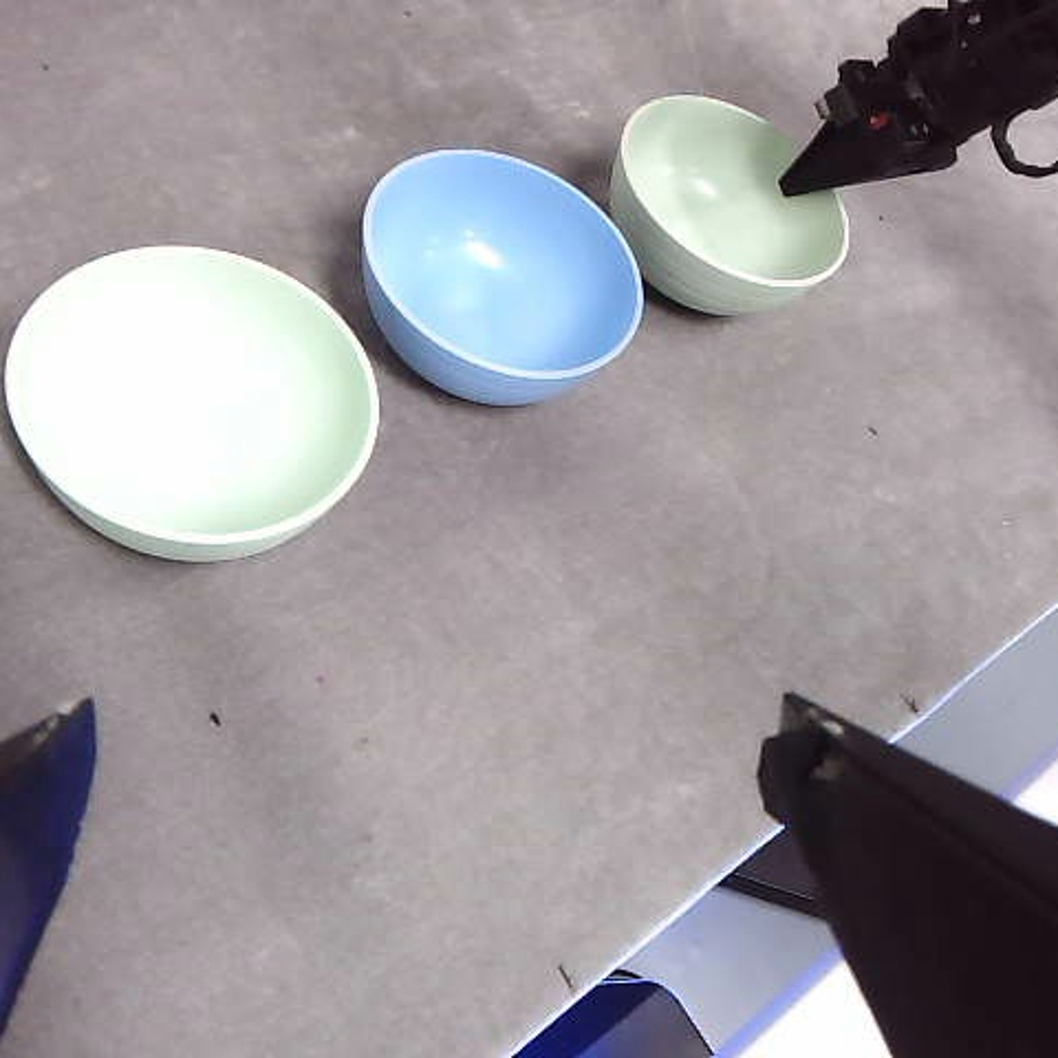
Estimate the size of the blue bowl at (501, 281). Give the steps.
Actual size ≈ 13.5 cm
Edge pixels: (364, 277), (640, 277)
Apparent size = 640 - 364 = 276 px
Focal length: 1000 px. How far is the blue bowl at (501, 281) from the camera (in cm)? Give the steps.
Distance from the camera = focal length * actual size / apparent size = 1000 * 13.5 / 276 = 48.9 cm
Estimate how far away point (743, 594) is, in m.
0.478
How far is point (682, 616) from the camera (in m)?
0.461
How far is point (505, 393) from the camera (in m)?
0.448
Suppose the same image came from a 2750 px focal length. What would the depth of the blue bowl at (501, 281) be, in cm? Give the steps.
Distance from the camera = focal length * actual size / apparent size = 2750 * 13.5 / 276 = 134.5 cm
